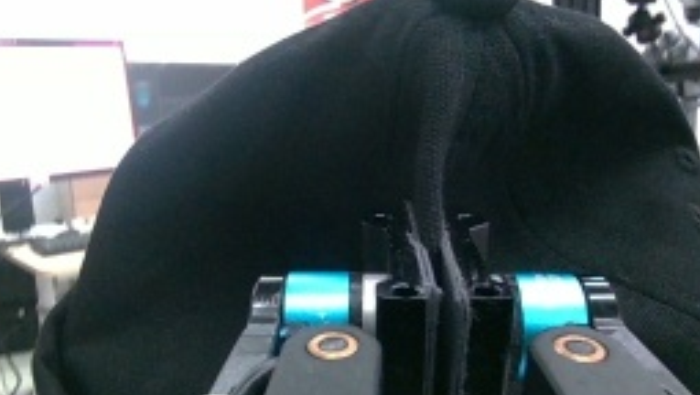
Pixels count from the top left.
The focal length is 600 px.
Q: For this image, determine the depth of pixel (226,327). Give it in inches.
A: 5.2 in
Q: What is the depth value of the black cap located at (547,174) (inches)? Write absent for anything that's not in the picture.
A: 5.3 in
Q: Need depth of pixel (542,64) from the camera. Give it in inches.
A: 5.0 in
